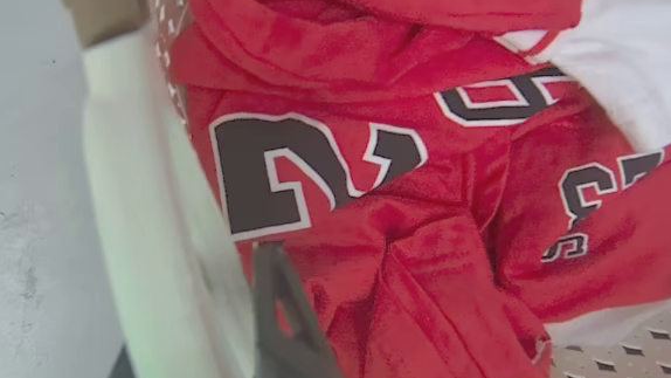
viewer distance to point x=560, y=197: 10 inches.
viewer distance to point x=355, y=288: 9 inches.
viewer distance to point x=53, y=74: 13 inches.
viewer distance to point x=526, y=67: 9 inches.
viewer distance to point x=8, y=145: 12 inches.
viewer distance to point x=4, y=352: 12 inches.
